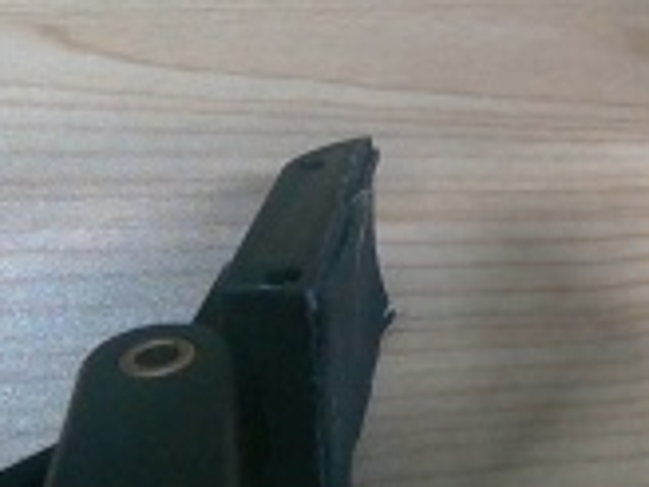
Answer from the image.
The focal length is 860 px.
- the spot at [552, 215] observed depth: 120 mm
- the spot at [65, 203] observed depth: 113 mm
- the spot at [524, 5] observed depth: 139 mm
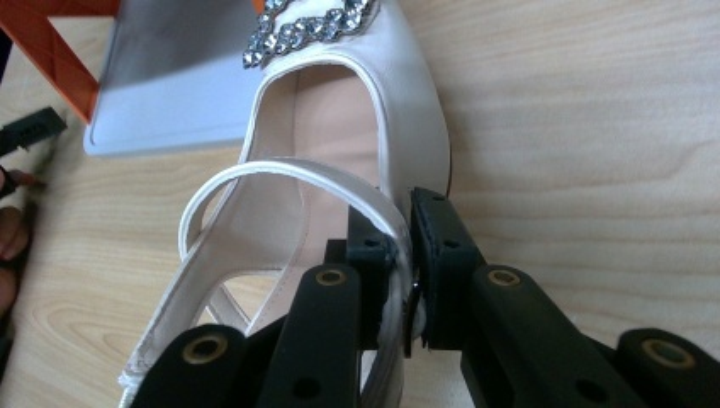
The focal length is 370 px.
- the spot at [525, 158] observed depth: 158 mm
- the spot at [209, 131] observed depth: 249 mm
- the spot at [675, 221] observed depth: 130 mm
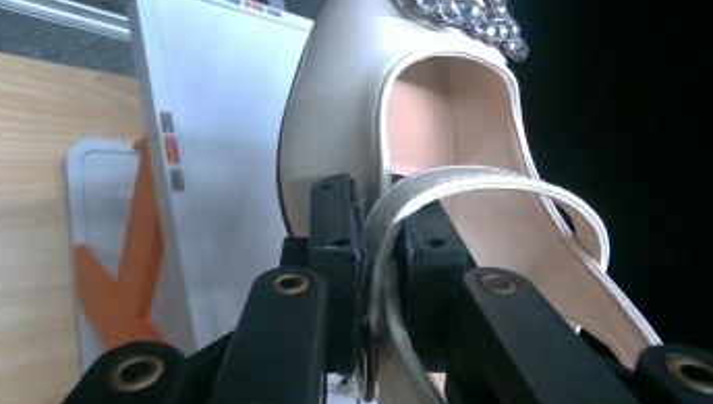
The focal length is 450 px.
- the spot at [218, 224] observed depth: 175 mm
- the spot at [403, 25] observed depth: 164 mm
- the spot at [226, 85] observed depth: 210 mm
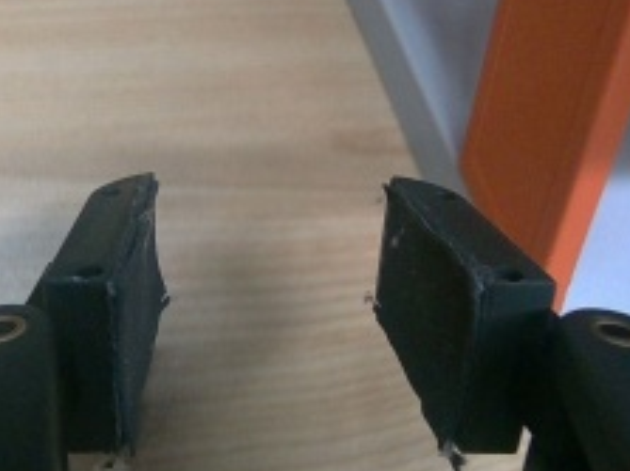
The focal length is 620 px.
- the spot at [413, 232] observed depth: 92 mm
- the spot at [549, 71] observed depth: 121 mm
- the spot at [433, 164] observed depth: 153 mm
